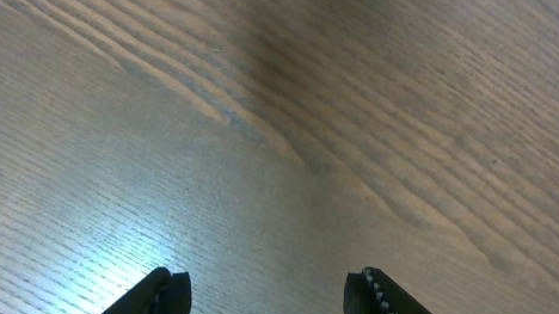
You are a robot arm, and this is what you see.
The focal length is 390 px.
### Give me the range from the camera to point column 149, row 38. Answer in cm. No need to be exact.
Approximately 25 cm.

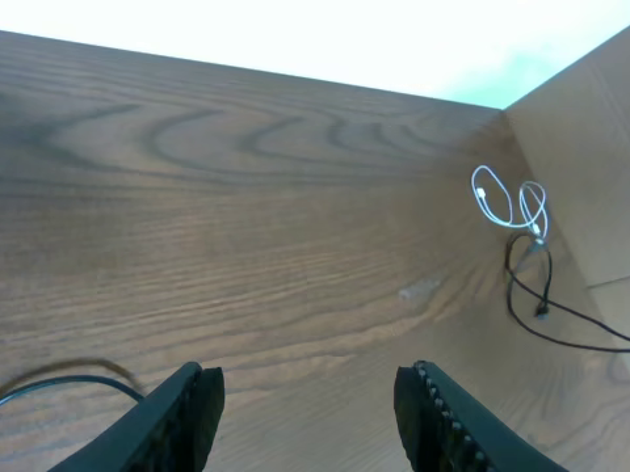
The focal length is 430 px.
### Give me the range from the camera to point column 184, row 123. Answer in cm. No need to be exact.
Approximately 42 cm.

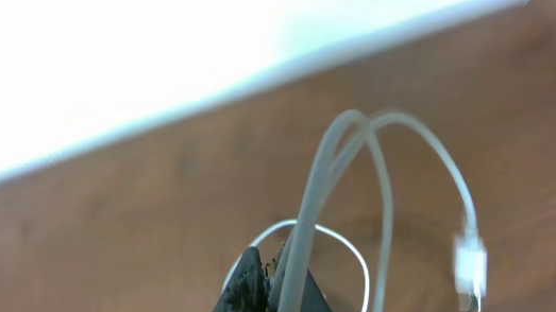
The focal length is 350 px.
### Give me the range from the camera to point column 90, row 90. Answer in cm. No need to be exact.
Approximately 45 cm.

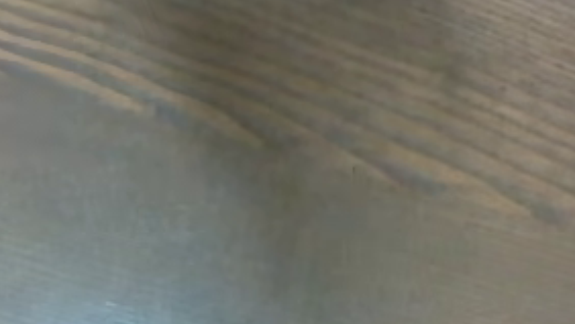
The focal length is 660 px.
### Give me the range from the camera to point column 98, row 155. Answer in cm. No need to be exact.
Approximately 35 cm.

